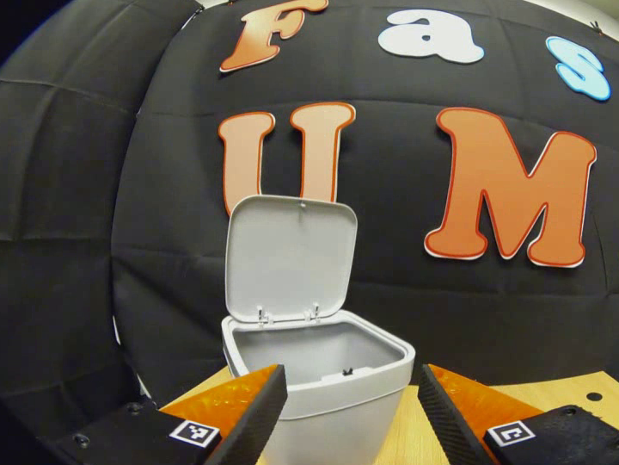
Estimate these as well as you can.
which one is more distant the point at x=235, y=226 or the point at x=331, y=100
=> Of the point at x=235, y=226 and the point at x=331, y=100, the more remote from the camera is the point at x=331, y=100.
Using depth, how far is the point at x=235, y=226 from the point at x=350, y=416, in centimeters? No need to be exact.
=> The point at x=235, y=226 and the point at x=350, y=416 sit about 31 centimetres from each other.
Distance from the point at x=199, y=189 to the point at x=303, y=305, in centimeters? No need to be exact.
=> The distance from the point at x=303, y=305 to the point at x=199, y=189 is 44 centimetres.
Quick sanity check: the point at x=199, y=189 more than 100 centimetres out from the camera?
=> Nope
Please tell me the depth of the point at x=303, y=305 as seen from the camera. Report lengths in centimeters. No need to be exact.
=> From the lens, the point at x=303, y=305 is about 44 centimetres away.
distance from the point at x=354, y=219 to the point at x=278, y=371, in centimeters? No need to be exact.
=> The direct distance between the point at x=354, y=219 and the point at x=278, y=371 works out to 35 centimetres.
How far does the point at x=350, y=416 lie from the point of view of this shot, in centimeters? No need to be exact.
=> In camera coordinates, the point at x=350, y=416 has a depth of 24 centimetres.
